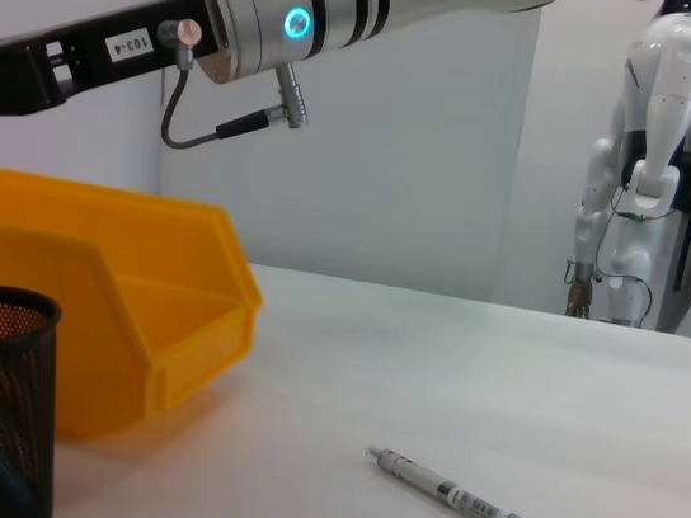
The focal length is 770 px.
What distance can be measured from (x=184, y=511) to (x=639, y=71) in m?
1.818

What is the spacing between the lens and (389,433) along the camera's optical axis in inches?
19.24

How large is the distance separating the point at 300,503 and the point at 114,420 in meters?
0.110

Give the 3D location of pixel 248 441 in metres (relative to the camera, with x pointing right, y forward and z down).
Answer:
(-0.058, 0.459, 0.108)

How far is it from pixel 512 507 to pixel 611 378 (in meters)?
0.244

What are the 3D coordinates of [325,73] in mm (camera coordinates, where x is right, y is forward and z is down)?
(-21, 836, -200)

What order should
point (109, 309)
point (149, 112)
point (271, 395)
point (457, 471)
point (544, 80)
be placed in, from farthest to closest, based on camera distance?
1. point (544, 80)
2. point (149, 112)
3. point (271, 395)
4. point (457, 471)
5. point (109, 309)

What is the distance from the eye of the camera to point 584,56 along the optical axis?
2.382 m

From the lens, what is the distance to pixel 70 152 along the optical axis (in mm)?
718

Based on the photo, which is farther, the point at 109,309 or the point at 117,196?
the point at 117,196

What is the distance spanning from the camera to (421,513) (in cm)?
40.3

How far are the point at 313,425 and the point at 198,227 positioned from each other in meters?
0.153

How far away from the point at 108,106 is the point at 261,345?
318 mm

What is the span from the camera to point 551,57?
241.8 centimetres

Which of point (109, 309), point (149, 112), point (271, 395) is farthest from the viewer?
point (149, 112)

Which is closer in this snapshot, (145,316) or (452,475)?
(452,475)

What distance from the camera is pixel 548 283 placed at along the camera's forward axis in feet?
8.287

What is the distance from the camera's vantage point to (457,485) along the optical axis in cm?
43.6

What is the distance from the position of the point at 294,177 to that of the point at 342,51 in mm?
146

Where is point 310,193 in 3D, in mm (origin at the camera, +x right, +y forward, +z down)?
(-39, 867, -73)

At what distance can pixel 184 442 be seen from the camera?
0.450 meters

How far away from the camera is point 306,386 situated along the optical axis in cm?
54.6

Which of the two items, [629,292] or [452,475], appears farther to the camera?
[629,292]
